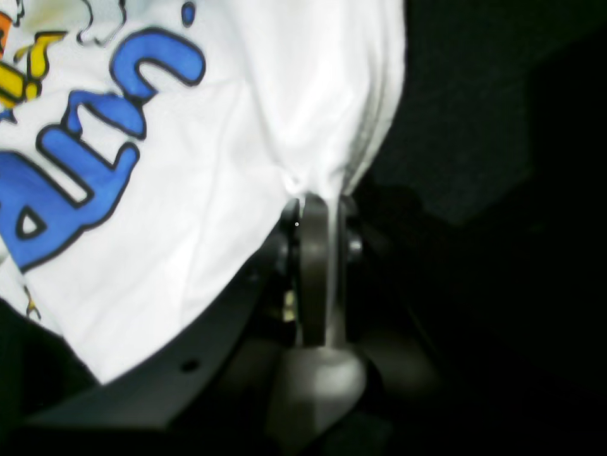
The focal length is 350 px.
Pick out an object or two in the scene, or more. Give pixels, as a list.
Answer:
- blue letters (67, 170)
- white hem (313, 181)

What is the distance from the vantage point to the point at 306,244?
9.4cm

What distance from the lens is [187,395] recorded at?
0.051m

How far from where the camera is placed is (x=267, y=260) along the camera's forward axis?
86mm

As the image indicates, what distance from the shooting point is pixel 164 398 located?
0.165 ft
